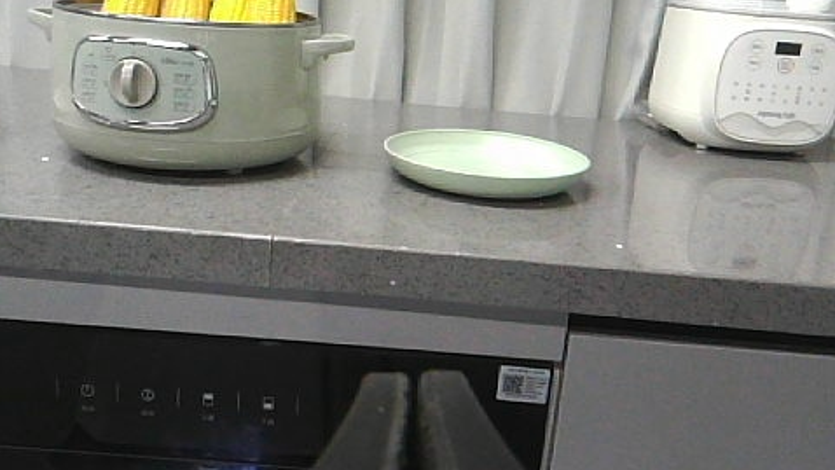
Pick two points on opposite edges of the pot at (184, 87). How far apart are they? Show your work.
True size ≈ 23.1 cm
Opposite edges: (53, 76), (319, 99)
Apparent size = √((319 - 53)² + (99 - 76)²) = 267 px
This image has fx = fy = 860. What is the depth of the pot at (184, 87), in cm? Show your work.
Depth = focal length × true size / apparent size = 860 × 23.1 / 267 = 74.4 cm
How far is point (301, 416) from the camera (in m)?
0.69
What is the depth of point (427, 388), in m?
0.11
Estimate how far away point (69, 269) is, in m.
0.64
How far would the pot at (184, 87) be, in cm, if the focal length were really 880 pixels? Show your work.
Depth = focal length × true size / apparent size = 880 × 23.1 / 267 = 76.1 cm
